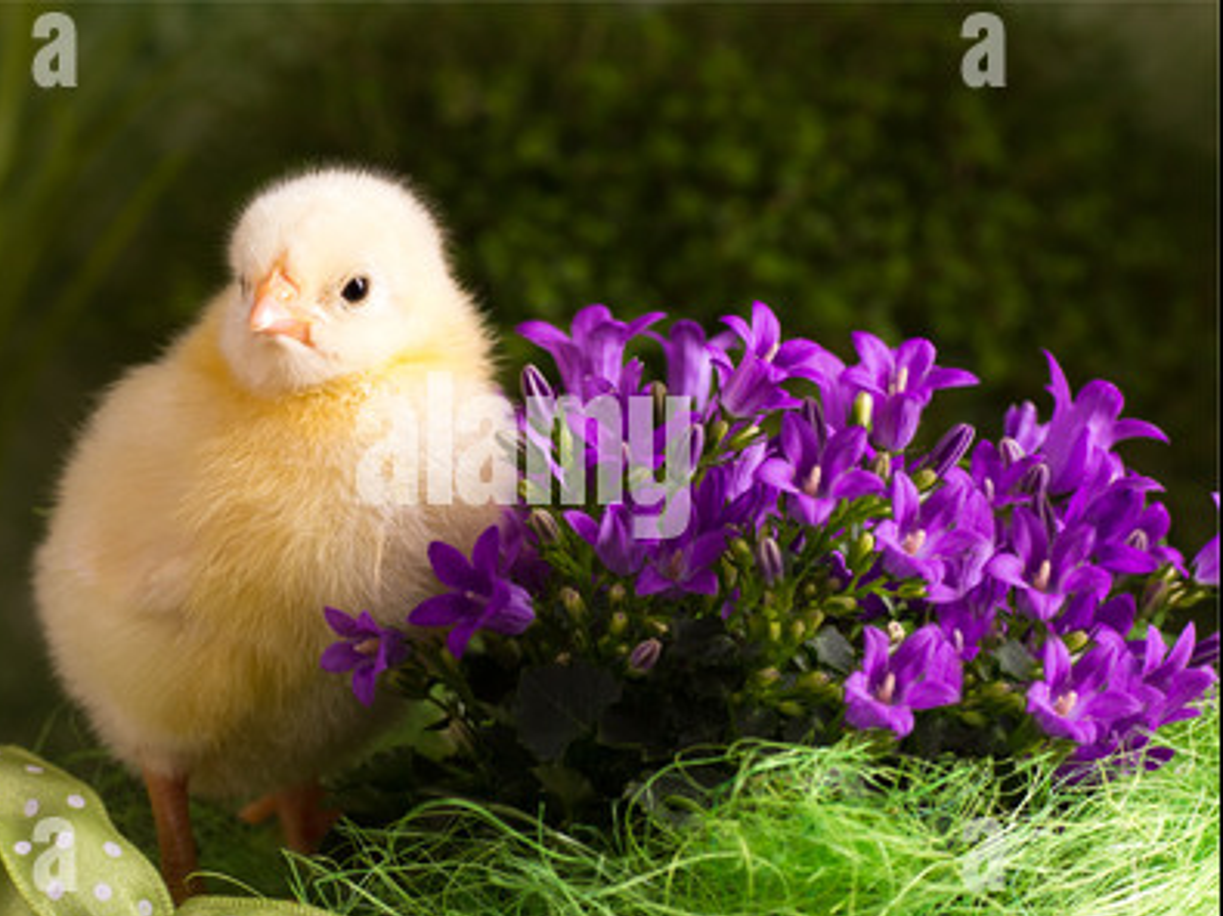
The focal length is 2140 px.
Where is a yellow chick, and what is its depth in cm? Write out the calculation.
Location: (264, 505)
Edge pixels: (165, 877), (388, 184)
Apparent span = √((388 − 165)² + (877 − 184)²) = 728 px
True span ≈ 10.3 cm
Depth = focal length × true span / apparent span = 2140 × 10.3 / 728 = 30.3 cm
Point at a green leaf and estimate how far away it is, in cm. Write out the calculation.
Location: (561, 707)
Edge pixels: (518, 734), (608, 673)
Apparent span = √((608 − 518)² + (734 − 673)²) = 109 px
True span ≈ 1.5 cm
Depth = focal length × true span / apparent span = 2140 × 1.5 / 109 = 29.4 cm
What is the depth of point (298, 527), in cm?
29.8
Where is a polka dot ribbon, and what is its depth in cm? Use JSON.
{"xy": [35, 846], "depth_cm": 29.0}
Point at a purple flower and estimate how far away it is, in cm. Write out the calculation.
Location: (1085, 431)
Edge pixels: (1072, 490), (1097, 382)
Apparent span = √((1097 − 1072)² + (490 − 382)²) = 111 px
True span ≈ 1.6 cm
Depth = focal length × true span / apparent span = 2140 × 1.6 / 111 = 30.8 cm
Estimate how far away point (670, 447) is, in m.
0.289
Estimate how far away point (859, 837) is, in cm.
28.2
